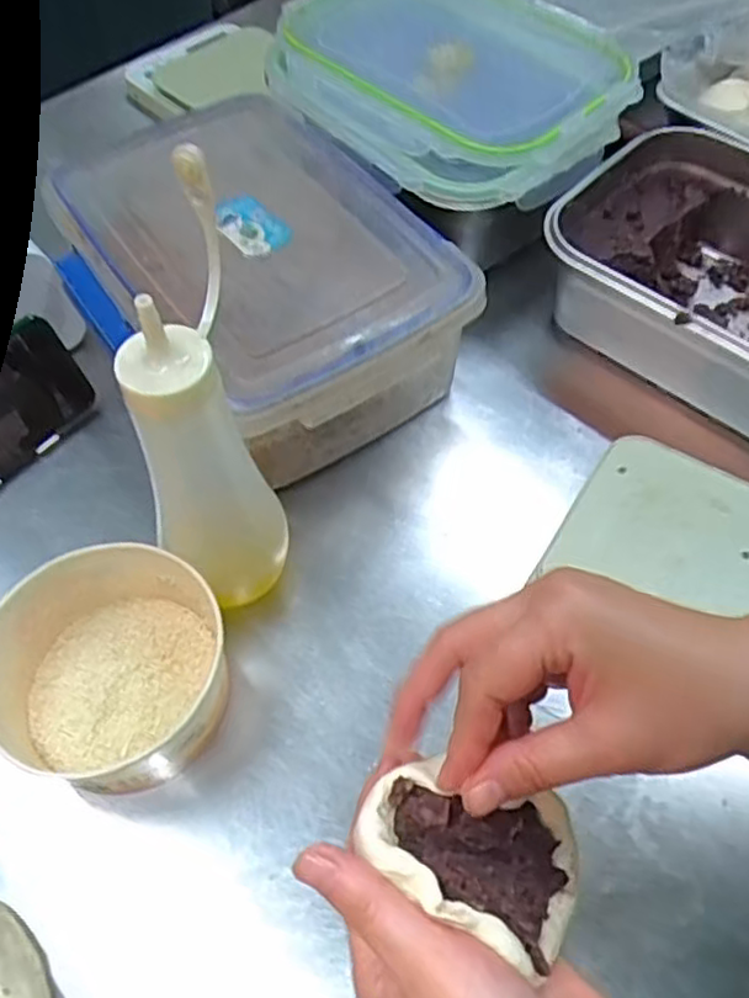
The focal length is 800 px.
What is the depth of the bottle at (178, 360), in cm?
43.6
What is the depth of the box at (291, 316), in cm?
60.6
